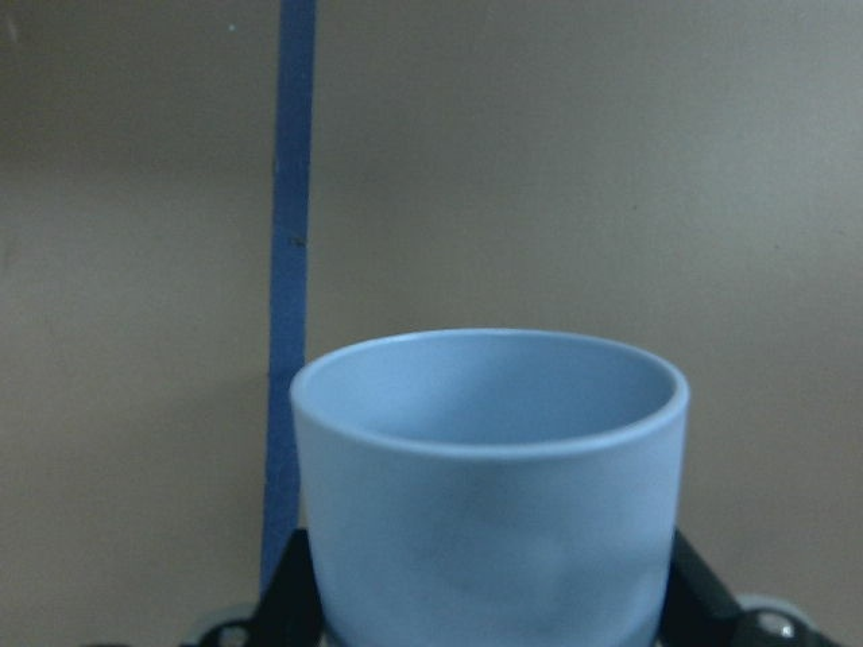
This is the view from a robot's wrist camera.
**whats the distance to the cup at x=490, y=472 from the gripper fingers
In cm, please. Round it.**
My estimate: 5 cm.

